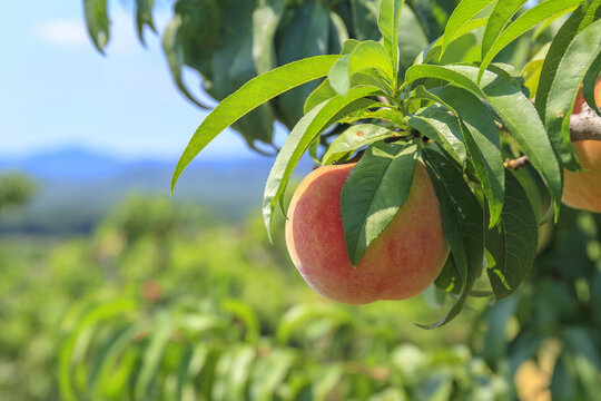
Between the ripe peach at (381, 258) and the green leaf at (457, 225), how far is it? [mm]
40 mm
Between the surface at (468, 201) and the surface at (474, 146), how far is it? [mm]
55 mm
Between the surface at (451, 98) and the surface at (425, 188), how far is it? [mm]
54 mm
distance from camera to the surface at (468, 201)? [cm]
41.7 cm
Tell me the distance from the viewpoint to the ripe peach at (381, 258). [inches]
16.5 in
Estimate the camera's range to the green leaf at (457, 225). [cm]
41.7 cm
